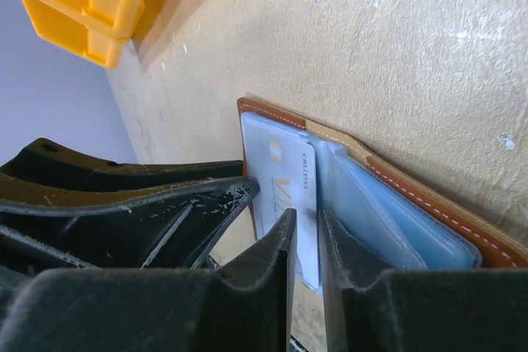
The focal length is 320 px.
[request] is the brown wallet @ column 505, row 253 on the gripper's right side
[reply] yes
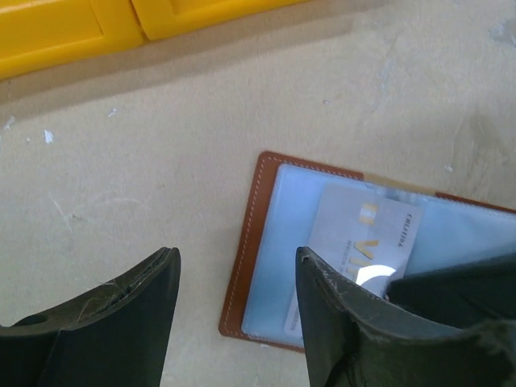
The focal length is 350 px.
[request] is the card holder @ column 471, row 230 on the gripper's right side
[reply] yes
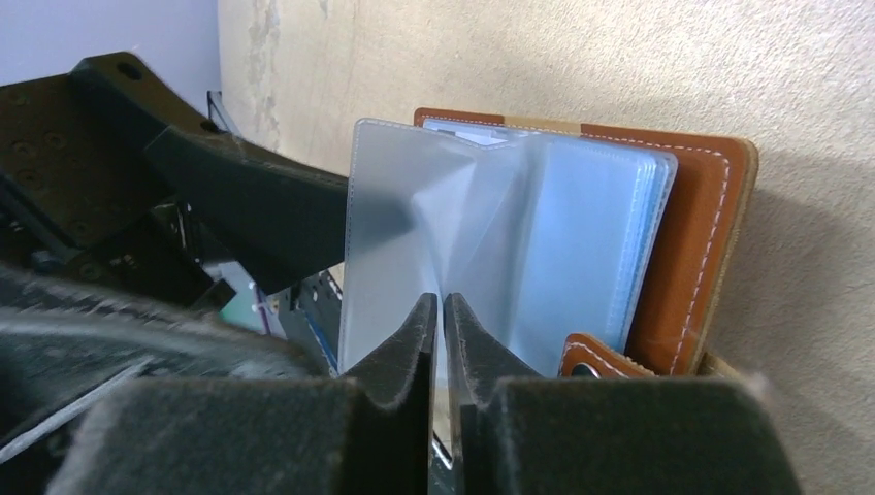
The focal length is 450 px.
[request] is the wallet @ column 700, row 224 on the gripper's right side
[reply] yes
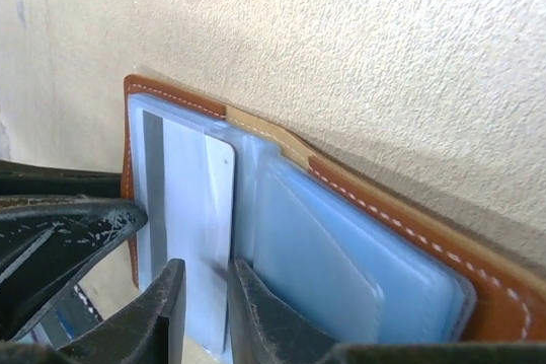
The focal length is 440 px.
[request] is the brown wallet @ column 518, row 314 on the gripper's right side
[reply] yes
